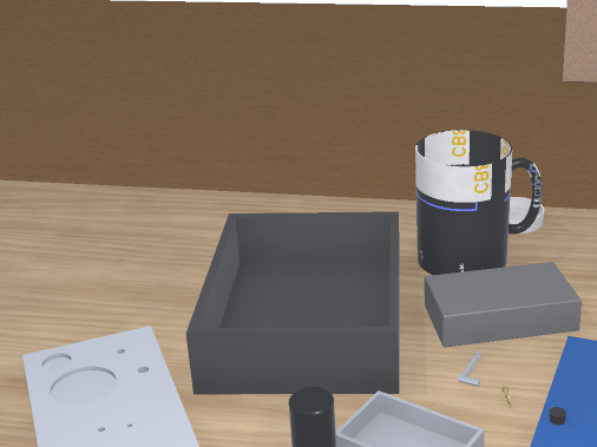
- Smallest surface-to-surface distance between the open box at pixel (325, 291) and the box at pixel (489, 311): 2.3 cm
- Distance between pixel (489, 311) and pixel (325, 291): 16.7 cm
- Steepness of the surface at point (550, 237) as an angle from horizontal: 0 degrees
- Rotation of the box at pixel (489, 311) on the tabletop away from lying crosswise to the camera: 6 degrees
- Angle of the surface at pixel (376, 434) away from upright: 90 degrees
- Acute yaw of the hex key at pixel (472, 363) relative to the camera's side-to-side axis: 61 degrees
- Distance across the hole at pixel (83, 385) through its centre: 5.2 cm
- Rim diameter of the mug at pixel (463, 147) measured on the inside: 8.9 cm
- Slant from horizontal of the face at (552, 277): 0 degrees
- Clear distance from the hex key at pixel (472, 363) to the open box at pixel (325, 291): 4.8 cm
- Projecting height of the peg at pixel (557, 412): 0.7 cm
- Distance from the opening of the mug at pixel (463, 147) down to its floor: 11.7 cm
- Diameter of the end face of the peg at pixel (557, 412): 1.2 cm
